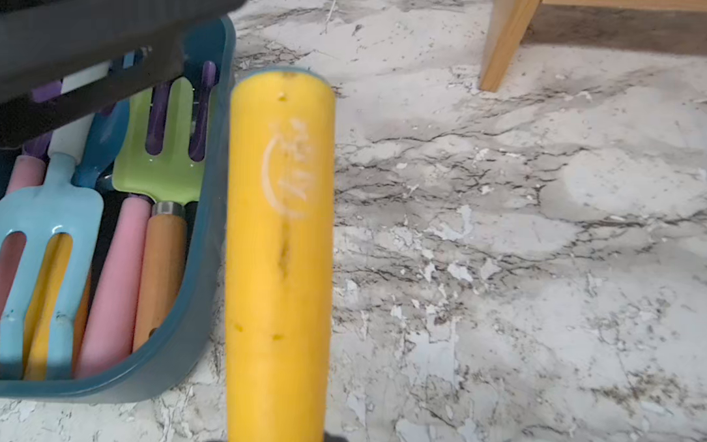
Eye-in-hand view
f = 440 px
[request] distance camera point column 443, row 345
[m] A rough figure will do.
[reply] The camera is separated from point column 443, row 345 by 0.23 m.
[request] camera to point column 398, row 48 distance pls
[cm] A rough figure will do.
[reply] Point column 398, row 48 appears at a camera distance of 35 cm.
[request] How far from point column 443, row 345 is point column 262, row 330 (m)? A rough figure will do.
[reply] Taking depth into account, point column 262, row 330 and point column 443, row 345 are 0.17 m apart.
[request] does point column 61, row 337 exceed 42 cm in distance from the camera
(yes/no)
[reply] no
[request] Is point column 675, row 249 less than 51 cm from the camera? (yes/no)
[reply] yes
